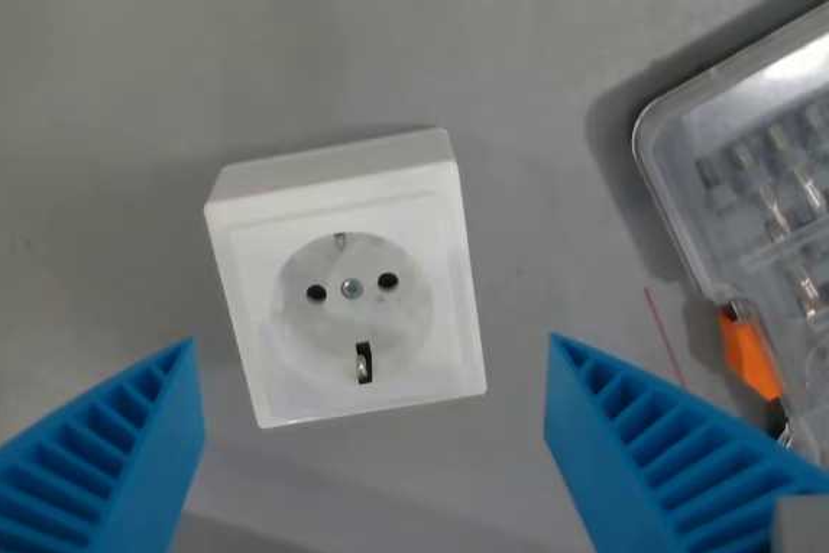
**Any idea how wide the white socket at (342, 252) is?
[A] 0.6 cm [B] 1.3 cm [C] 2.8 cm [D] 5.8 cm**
[D]

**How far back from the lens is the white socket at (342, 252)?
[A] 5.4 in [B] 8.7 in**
[B]

